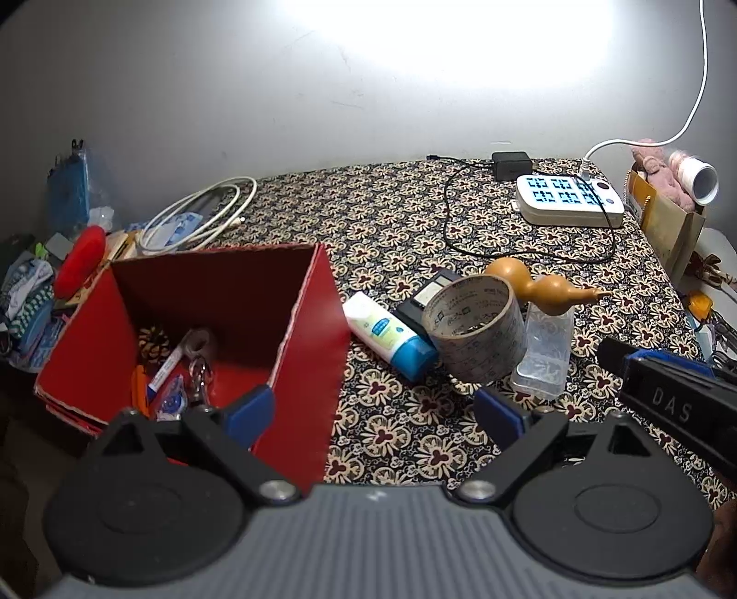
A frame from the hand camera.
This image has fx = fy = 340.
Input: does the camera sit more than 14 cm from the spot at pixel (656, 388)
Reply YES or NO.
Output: NO.
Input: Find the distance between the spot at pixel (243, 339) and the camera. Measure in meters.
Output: Somewhere near 0.368 m.
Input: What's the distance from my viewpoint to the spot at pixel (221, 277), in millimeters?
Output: I'd estimate 309 mm.
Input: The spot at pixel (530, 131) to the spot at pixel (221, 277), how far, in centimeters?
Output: Approximately 57.1 cm.
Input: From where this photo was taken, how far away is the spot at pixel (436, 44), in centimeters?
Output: 43.7 cm, roughly.
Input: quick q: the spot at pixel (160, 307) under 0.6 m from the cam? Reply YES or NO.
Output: YES.
